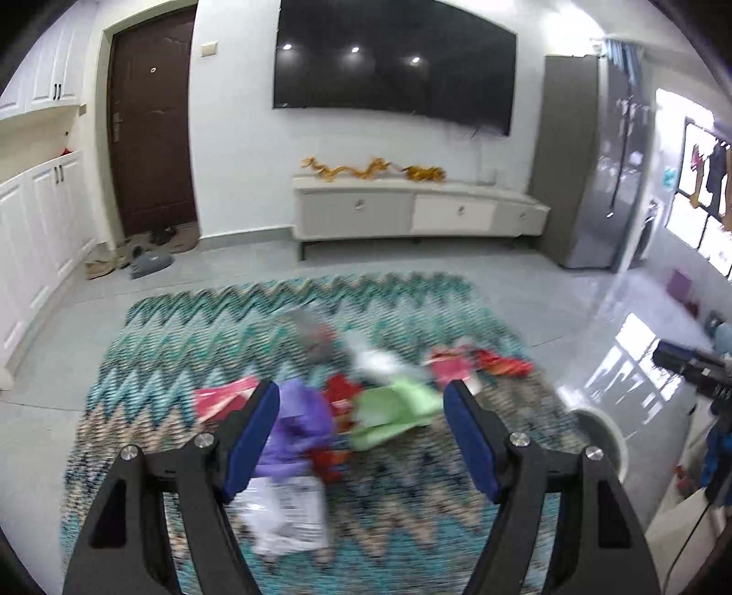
Find the depth of pixel (500,467). (in cm)
=> 6.3
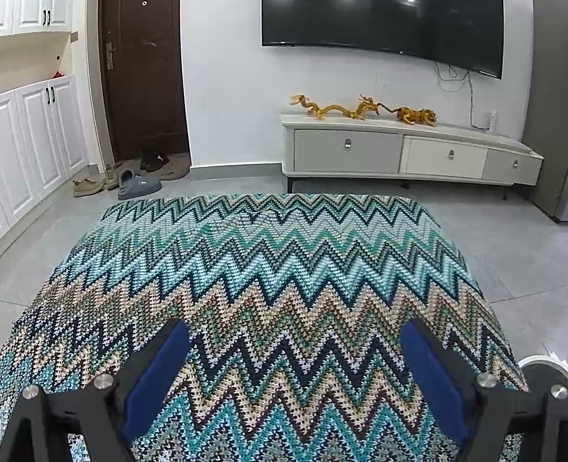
Find the depth of pixel (471,54). (in cm)
=> 130.3
